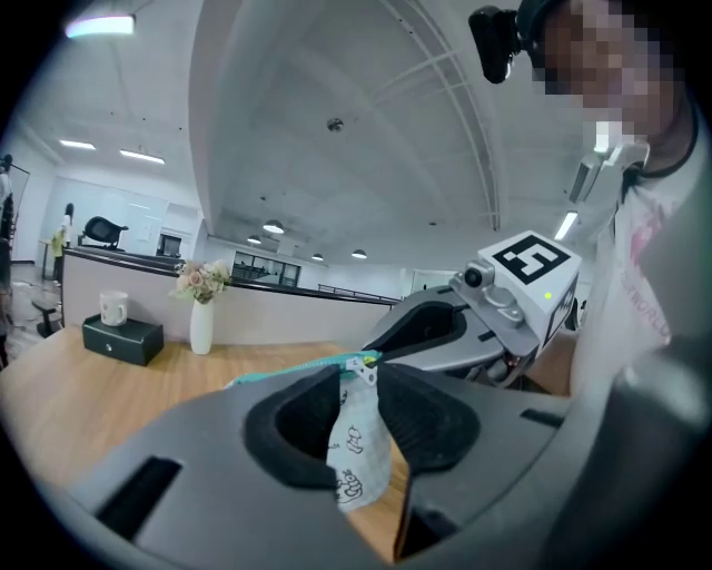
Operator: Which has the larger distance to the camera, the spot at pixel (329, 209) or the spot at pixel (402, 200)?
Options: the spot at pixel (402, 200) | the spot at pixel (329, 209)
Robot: the spot at pixel (329, 209)
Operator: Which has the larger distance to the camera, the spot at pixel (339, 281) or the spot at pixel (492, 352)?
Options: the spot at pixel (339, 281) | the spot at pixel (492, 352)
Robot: the spot at pixel (339, 281)
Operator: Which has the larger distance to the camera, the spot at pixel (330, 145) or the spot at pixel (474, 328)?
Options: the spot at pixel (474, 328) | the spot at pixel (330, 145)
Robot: the spot at pixel (330, 145)
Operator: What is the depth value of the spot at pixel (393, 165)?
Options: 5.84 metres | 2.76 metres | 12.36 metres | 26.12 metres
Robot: 2.76 metres
